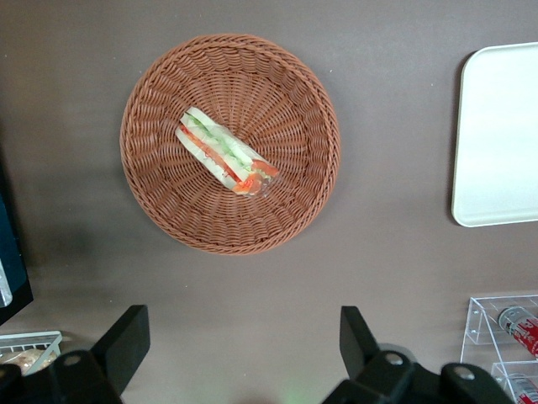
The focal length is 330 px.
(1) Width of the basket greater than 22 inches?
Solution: nope
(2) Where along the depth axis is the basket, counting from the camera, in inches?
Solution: 18.2
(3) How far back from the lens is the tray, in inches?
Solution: 19.1
